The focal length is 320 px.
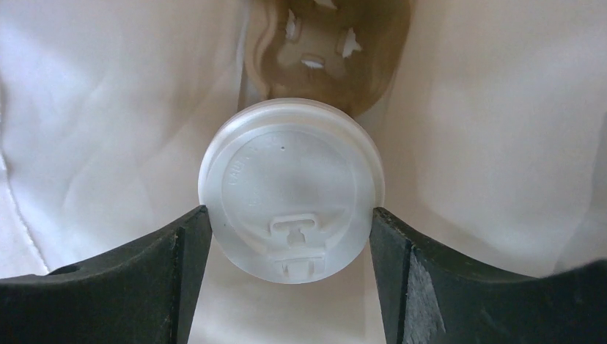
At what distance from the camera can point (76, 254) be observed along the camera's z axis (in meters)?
0.191

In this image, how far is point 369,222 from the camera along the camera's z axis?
14.2 centimetres

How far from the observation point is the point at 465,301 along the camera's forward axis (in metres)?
0.061

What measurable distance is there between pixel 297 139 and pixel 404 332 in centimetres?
7.7

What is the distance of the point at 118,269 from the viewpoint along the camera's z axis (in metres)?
0.074

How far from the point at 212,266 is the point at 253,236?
0.076m

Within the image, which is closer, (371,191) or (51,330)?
(51,330)

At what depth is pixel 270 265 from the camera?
0.149 meters

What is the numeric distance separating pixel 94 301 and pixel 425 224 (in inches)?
6.66

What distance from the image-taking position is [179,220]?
122 millimetres

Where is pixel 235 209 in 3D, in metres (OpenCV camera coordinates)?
(-0.029, 0.016, 0.137)

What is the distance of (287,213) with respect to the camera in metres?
0.139

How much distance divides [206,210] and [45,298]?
8.7 centimetres

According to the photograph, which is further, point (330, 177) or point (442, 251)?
point (330, 177)

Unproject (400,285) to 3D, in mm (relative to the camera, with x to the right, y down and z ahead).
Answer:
(31, 37, 101)

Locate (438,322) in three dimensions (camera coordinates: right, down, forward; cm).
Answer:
(3.2, 3.6, 7.4)

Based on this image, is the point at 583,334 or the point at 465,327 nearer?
the point at 583,334

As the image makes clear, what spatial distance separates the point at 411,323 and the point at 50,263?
0.209 meters

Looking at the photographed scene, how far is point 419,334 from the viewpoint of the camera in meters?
0.085

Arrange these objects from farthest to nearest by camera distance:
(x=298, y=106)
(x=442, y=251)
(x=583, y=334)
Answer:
1. (x=298, y=106)
2. (x=442, y=251)
3. (x=583, y=334)

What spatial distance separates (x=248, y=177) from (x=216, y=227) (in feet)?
0.092

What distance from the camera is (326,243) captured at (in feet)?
0.477

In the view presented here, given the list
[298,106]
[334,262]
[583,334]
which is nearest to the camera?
[583,334]
